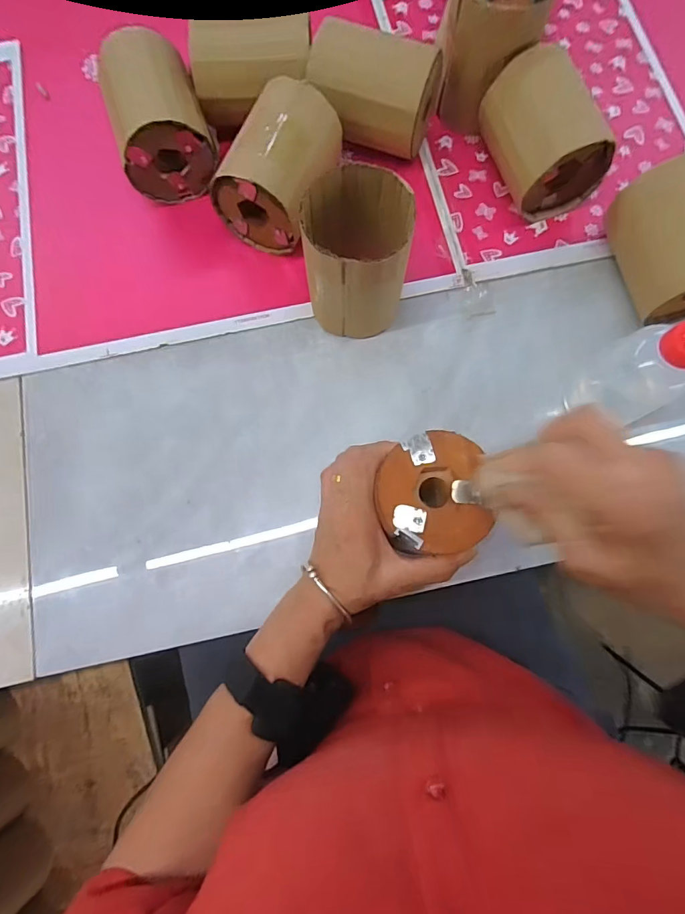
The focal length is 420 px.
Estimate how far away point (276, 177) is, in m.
0.348
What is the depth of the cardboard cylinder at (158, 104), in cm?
40.3
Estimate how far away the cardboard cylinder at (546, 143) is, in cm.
39.3
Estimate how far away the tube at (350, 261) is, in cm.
35.9
